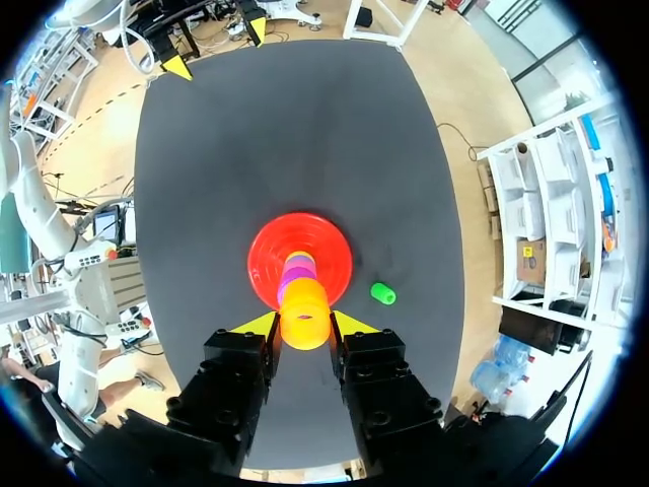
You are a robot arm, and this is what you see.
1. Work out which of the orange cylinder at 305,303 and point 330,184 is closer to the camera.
the orange cylinder at 305,303
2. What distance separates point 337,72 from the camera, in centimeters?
approx. 35.9 centimeters
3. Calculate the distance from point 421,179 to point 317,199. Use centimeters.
approx. 21.0 centimeters
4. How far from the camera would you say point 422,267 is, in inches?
approx. 14.6 inches
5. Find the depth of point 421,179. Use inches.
approx. 14.6 inches
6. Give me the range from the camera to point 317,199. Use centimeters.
approx. 35.9 centimeters
